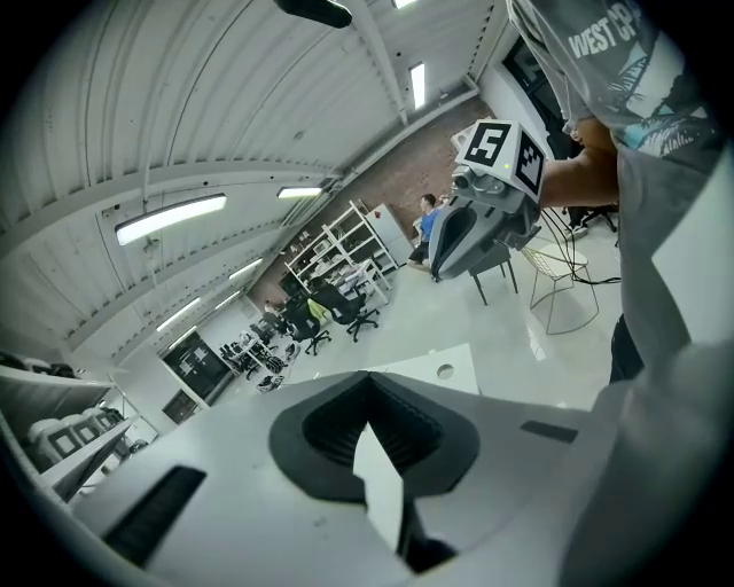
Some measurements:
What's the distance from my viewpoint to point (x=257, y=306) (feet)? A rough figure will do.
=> 21 ft
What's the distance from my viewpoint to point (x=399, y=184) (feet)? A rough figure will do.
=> 13 ft
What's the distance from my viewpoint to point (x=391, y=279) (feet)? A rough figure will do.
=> 13 ft
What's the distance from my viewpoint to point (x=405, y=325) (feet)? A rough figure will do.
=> 8 ft
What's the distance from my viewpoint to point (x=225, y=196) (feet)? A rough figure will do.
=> 5 ft
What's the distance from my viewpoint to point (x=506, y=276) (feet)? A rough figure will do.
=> 6 ft
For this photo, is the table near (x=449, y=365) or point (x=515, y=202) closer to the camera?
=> point (x=515, y=202)
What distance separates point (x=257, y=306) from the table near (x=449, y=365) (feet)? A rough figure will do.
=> 24 ft
